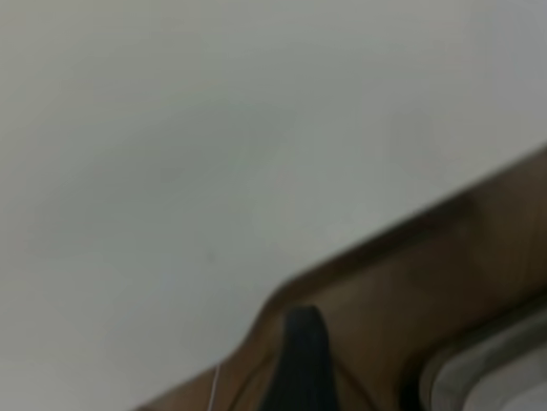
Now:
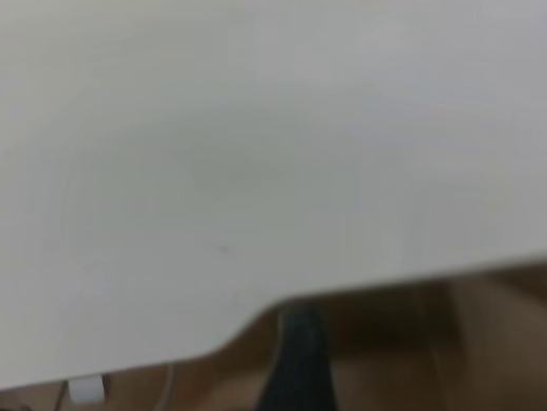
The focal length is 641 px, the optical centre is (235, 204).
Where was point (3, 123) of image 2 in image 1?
out of view
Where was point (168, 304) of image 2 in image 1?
[162, 344]
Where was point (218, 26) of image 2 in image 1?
[118, 59]
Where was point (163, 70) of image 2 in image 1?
[80, 121]
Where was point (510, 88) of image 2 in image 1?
[413, 27]
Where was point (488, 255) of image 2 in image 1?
[441, 197]
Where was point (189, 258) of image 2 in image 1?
[167, 294]
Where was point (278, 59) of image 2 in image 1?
[186, 72]
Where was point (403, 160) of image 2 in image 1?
[335, 132]
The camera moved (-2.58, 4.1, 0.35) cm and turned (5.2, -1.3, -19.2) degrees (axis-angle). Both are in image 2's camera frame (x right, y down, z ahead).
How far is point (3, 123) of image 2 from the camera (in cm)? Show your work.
Same point in image 1: out of view, so can't triangulate
Estimated depth ~ 39.7 cm
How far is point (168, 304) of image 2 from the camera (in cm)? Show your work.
Same point in image 1: (162, 344)
Lens distortion: small
With the camera's turn undone = (162, 344) rotated by (-5.2, 1.3, 19.2) degrees = (122, 374)
Disparity in y = 374 - 304 = 70 px
Pixels from centre = 374 - 204 = 170 px
Depth = (focal length * move down - pixels from centre * move ahead) / disparity = (641 * 4.1 - 170 * 0.35) / 70 = (2628.1 - 59.5) / 70 = 2568.6 / 70 = 36.7 cm
